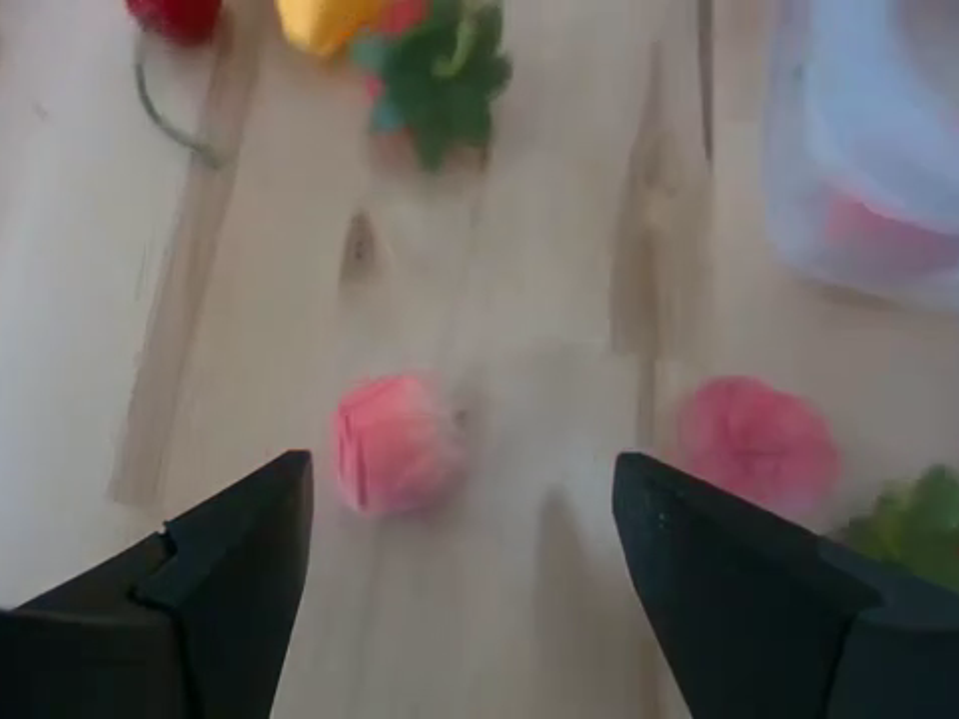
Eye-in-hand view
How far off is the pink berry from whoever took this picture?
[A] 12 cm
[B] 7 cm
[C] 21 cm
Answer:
A
